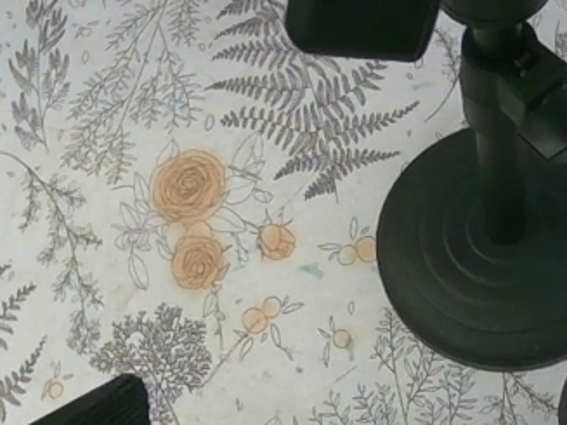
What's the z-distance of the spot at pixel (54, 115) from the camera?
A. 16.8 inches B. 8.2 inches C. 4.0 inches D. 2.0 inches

A

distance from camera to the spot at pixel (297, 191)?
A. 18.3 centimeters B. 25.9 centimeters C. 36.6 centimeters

C

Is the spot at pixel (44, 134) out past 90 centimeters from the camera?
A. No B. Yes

A

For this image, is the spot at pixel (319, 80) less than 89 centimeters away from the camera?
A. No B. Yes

B

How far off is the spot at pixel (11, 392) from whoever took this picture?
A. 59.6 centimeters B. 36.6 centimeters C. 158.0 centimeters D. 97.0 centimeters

B

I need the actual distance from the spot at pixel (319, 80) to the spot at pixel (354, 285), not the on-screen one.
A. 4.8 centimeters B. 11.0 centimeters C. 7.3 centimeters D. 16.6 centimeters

B

